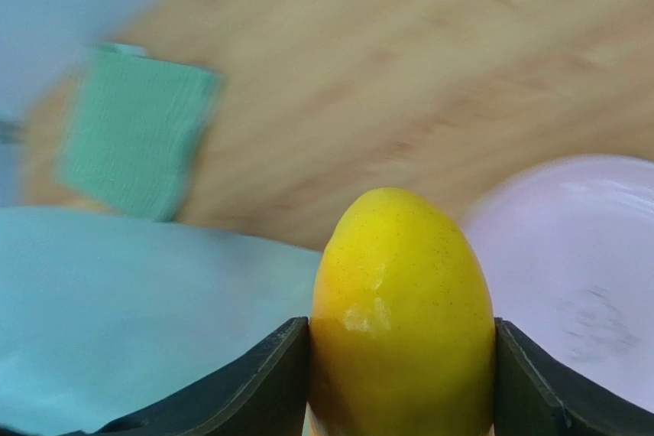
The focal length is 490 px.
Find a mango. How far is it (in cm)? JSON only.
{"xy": [401, 326], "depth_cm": 11.0}
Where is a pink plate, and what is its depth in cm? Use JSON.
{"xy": [632, 274], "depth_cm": 31.1}
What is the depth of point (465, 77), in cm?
39.7
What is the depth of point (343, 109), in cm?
46.2
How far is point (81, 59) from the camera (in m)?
0.72
